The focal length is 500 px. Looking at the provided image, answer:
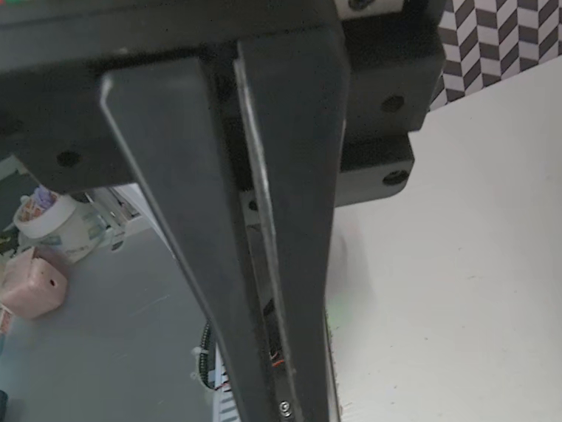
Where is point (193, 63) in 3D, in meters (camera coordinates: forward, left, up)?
(0.095, 0.015, 0.023)

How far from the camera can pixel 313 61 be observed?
0.095m

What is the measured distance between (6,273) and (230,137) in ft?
2.321

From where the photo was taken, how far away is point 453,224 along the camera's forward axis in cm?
51.1

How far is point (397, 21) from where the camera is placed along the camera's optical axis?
0.391 feet

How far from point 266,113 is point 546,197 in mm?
478

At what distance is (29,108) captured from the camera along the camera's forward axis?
0.326 ft

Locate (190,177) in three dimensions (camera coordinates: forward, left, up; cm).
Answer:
(9.1, 1.5, 0.5)

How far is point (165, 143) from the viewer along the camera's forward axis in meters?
0.091

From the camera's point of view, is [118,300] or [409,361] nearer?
[409,361]

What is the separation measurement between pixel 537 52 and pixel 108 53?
721 millimetres

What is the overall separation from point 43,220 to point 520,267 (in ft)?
2.027

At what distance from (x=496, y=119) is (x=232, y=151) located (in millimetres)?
564

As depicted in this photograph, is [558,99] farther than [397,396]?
Yes

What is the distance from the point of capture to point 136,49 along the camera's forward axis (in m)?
0.095

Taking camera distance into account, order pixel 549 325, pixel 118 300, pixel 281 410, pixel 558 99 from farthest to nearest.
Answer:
1. pixel 118 300
2. pixel 558 99
3. pixel 549 325
4. pixel 281 410

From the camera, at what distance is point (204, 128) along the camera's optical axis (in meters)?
0.092

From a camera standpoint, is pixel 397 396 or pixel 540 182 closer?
pixel 397 396

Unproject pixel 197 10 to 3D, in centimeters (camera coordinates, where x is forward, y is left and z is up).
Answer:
(9.9, 1.4, 3.2)

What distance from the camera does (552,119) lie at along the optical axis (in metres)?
0.558

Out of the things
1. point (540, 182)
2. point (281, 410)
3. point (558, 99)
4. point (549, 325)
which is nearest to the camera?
point (281, 410)

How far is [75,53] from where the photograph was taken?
0.310ft
